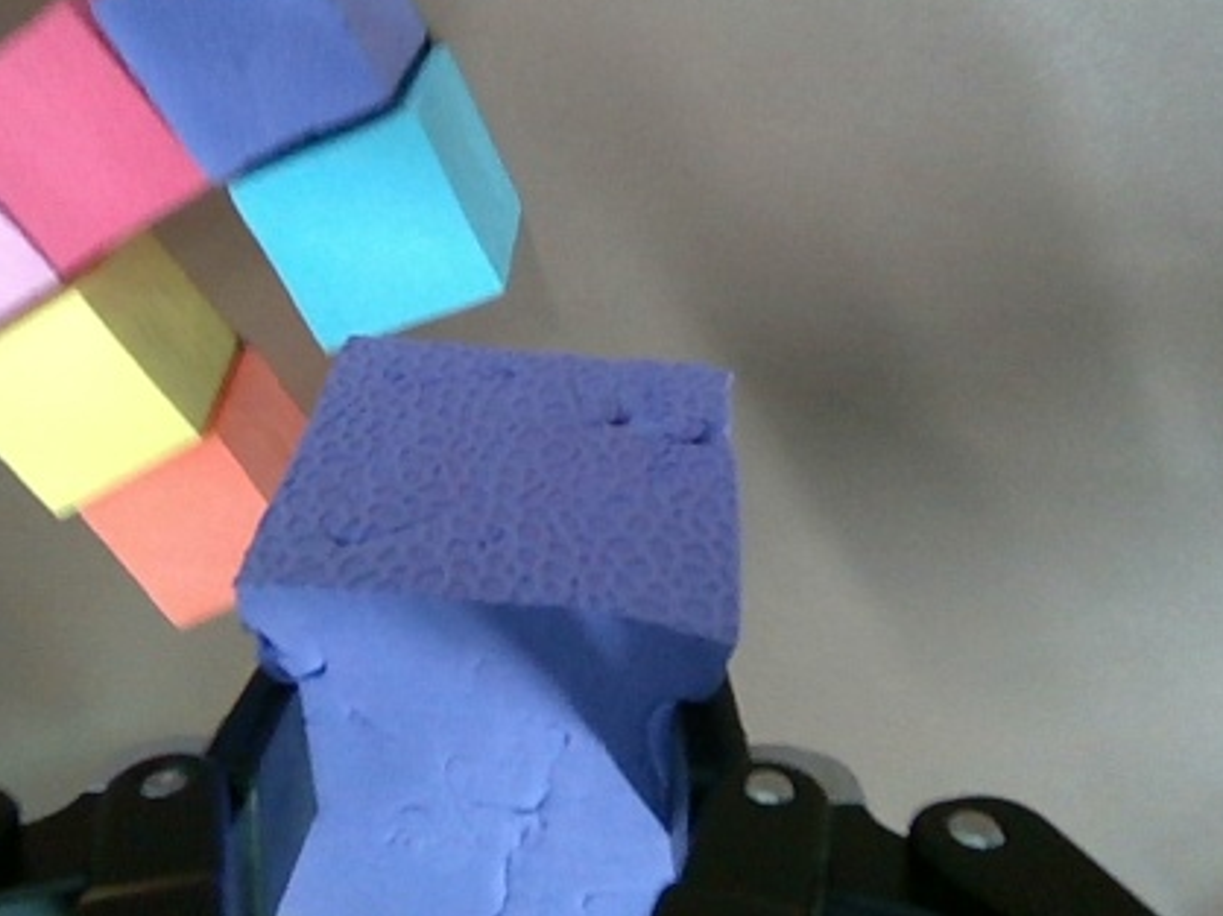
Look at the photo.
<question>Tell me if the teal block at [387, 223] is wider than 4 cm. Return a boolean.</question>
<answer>true</answer>
